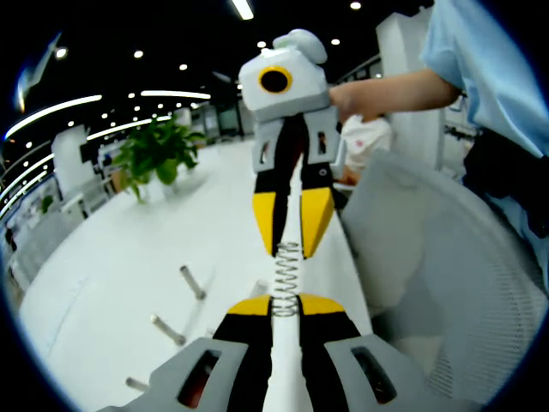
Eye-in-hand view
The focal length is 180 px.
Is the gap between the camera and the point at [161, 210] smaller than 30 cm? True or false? False
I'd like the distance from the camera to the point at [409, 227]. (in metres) 0.194 m
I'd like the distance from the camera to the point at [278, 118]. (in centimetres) 16.1 cm
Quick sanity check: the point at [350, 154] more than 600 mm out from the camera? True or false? True
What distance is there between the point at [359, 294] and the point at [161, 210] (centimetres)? 57.0 cm
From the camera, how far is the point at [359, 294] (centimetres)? 19.6 cm
